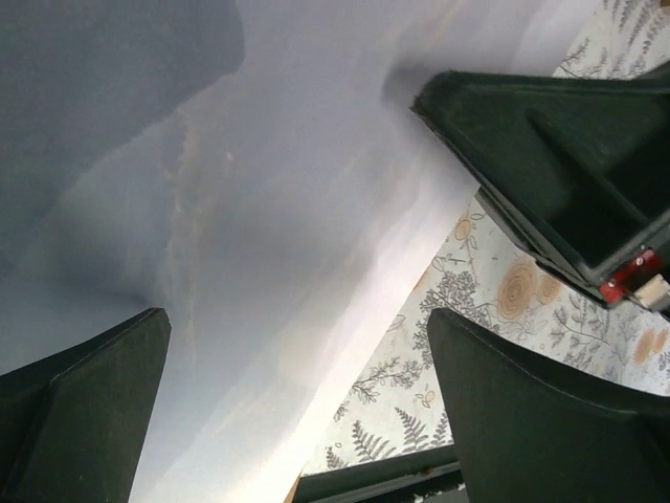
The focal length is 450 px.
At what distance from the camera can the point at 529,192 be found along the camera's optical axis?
0.15 metres

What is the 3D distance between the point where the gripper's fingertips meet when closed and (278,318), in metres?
0.04

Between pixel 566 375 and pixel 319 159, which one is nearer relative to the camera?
pixel 566 375

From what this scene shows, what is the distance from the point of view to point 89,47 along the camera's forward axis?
12.6cm

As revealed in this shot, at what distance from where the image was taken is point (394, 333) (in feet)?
0.78

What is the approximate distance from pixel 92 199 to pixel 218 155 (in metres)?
0.04

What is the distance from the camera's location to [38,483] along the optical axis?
7.2 cm

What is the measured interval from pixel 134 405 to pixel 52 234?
5.9cm

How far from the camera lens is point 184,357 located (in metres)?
0.17

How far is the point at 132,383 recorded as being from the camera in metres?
0.11

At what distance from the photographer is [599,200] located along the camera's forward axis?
5.80 inches

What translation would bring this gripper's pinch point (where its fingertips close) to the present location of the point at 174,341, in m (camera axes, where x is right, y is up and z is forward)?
(-0.048, -0.013, 0.014)

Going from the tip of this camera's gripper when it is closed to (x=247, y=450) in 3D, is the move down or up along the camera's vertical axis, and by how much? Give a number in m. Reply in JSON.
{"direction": "down", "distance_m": 0.067}

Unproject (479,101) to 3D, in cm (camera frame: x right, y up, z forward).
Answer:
(4.5, 4.7, 14.3)

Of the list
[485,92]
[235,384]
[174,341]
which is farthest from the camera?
[235,384]

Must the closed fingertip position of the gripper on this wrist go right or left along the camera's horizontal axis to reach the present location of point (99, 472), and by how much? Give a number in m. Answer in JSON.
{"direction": "left", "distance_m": 0.040}

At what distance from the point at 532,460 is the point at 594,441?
0.81 inches

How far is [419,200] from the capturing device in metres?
0.22

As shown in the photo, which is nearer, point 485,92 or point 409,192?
point 485,92

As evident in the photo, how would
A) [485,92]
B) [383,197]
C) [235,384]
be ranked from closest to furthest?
[485,92] → [235,384] → [383,197]

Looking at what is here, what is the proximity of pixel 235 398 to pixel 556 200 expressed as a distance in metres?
0.14

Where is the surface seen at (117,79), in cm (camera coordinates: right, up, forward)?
(-6.6, 5.2, 13.2)

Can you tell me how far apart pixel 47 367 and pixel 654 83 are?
17.5 centimetres

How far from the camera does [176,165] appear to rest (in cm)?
14.8

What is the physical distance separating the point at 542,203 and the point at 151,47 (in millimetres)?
133

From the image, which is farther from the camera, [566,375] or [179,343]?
[179,343]

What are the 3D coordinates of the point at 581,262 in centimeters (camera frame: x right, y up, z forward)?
(7.6, -0.3, 14.4)
